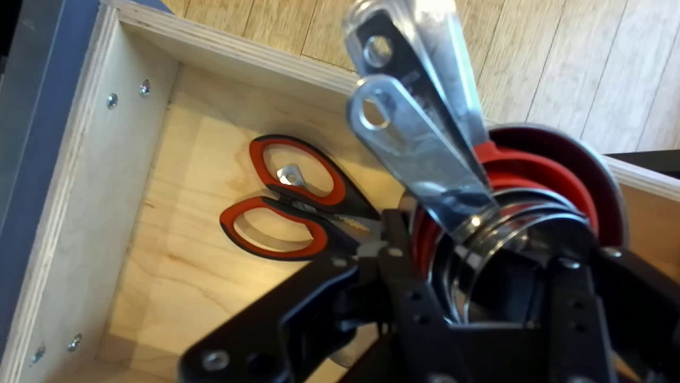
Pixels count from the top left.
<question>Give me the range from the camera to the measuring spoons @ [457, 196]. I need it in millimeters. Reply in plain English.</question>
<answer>From where the picture was taken, the measuring spoons @ [457, 196] is about 135 mm away.</answer>
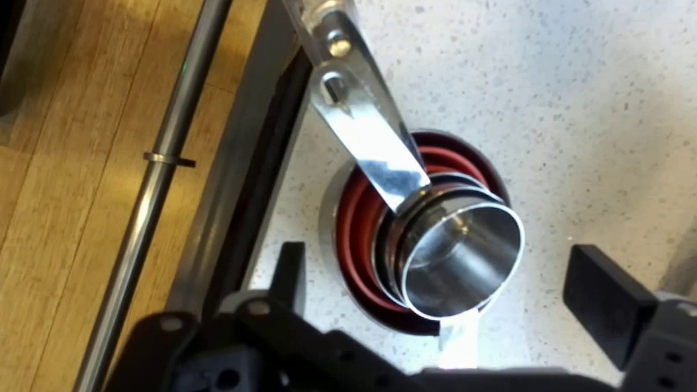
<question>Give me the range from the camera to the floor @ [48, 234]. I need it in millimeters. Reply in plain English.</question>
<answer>From where the picture was taken, the floor @ [48, 234] is about 999 mm away.</answer>
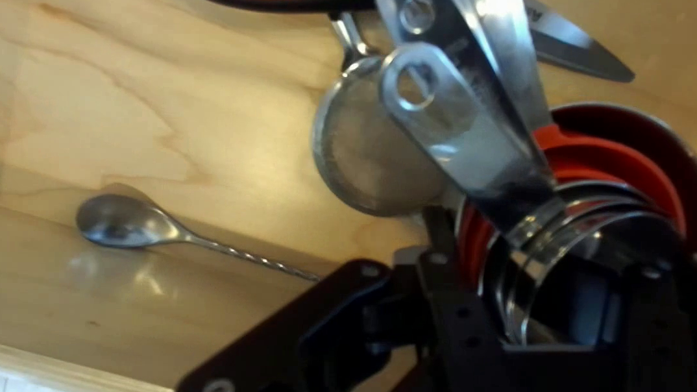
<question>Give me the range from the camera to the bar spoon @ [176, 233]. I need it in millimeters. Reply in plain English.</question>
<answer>From where the picture was taken, the bar spoon @ [176, 233] is about 241 mm away.</answer>
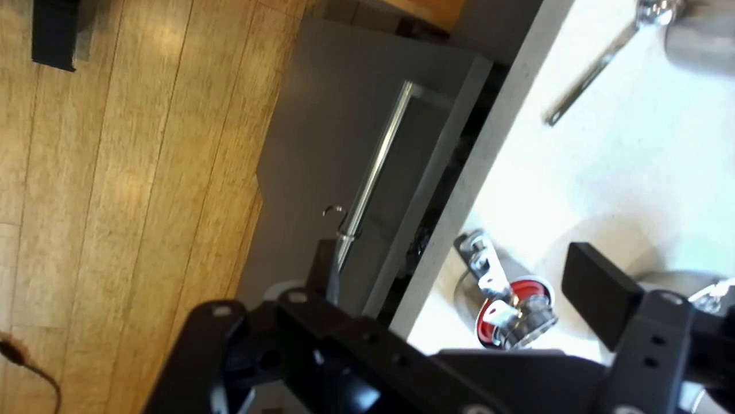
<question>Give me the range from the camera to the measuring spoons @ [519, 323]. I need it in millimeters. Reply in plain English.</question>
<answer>From where the picture was taken, the measuring spoons @ [519, 323] is about 354 mm away.</answer>
